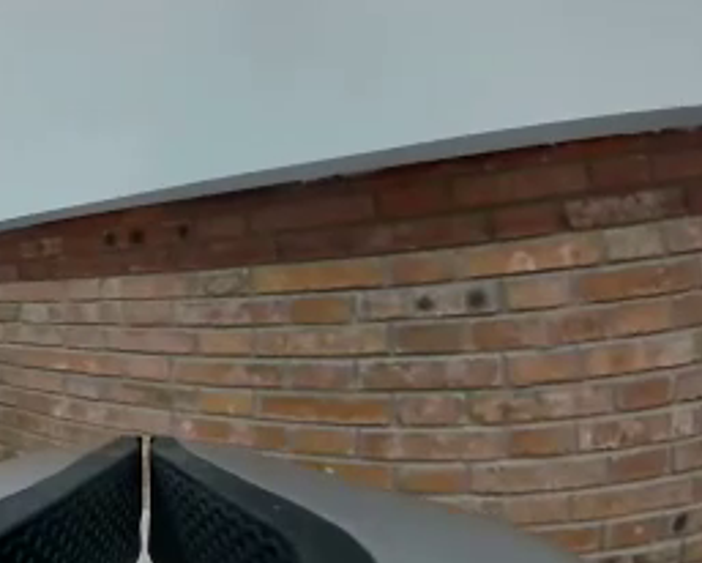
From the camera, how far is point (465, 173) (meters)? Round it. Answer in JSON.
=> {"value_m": 0.76}
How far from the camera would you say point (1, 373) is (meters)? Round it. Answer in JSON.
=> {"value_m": 0.87}
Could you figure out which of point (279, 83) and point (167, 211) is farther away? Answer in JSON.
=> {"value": "point (167, 211)"}
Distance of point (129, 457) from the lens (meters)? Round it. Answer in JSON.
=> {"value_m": 0.09}
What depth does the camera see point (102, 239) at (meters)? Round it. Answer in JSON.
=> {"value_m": 0.84}
